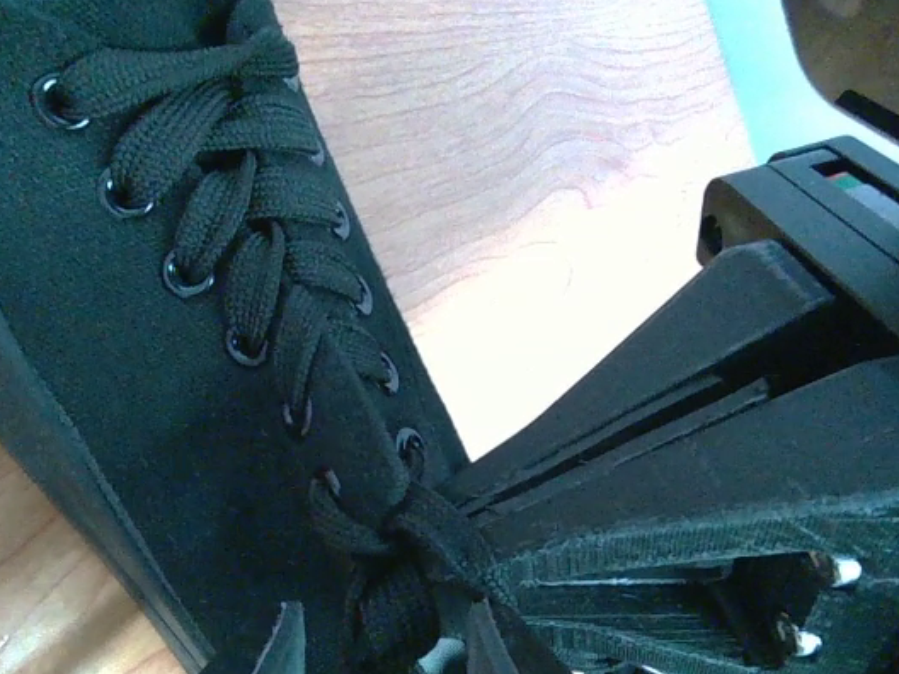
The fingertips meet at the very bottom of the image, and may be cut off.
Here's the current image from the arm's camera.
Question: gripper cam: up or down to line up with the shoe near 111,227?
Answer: The gripper should go up.

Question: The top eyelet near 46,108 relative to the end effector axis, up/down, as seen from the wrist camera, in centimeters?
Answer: A correction of 7.0 centimetres up.

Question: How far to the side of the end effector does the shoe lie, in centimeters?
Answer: From here, 4.7 centimetres to the left.

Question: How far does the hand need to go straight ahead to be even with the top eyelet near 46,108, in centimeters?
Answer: Still 4.5 centimetres.

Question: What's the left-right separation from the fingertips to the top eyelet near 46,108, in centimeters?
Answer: 5.6 centimetres to the left, roughly.

